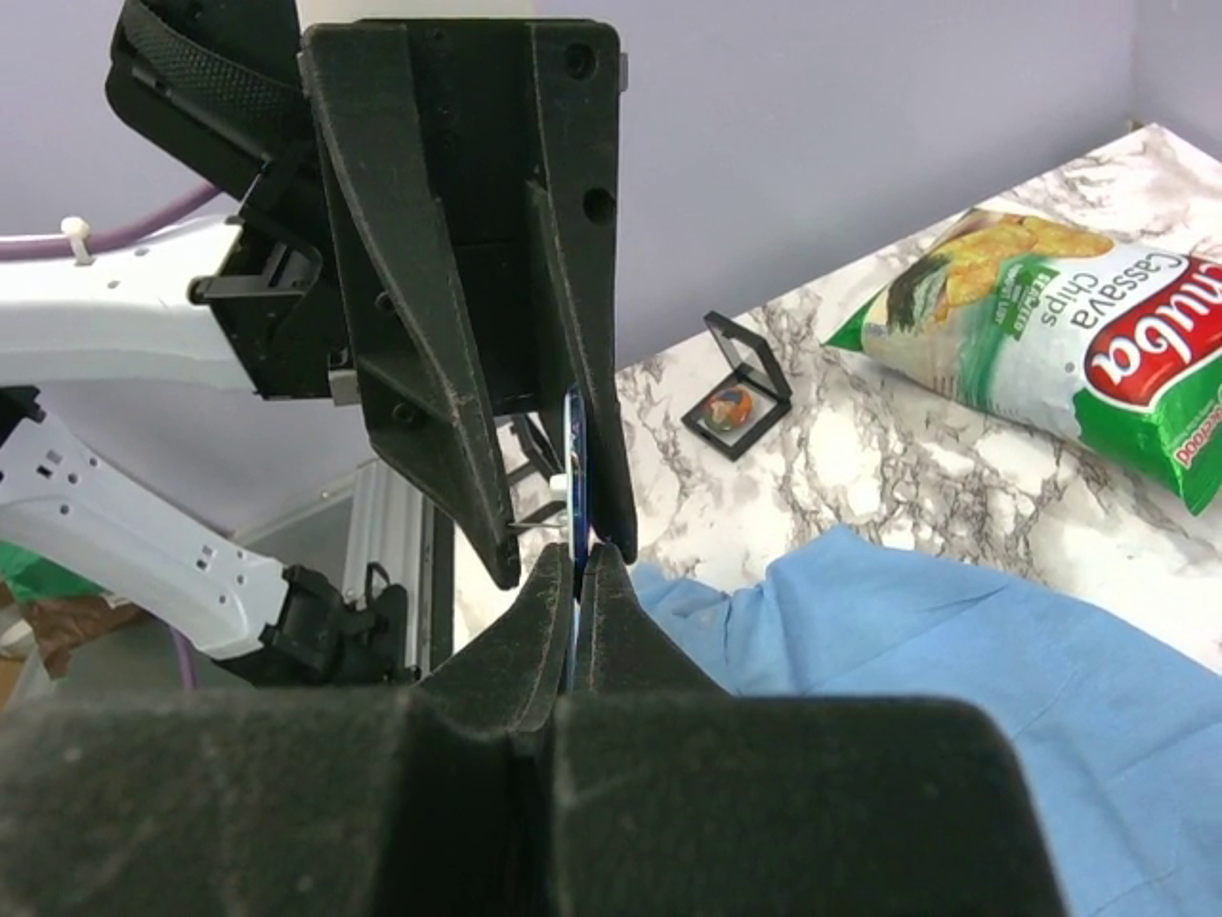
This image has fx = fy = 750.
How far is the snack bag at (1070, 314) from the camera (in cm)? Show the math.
Physical size ≈ 12.7 cm
Opposite edges: (1020, 422), (1106, 238)
Size in pixels = √((1106 − 1020)² + (422 − 238)²) = 203 px
Distance = focal length × physical size / size in pixels = 750 × 12.7 / 203 = 46.9 cm
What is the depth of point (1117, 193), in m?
0.604
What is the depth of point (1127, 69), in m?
0.643
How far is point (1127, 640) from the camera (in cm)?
33.2
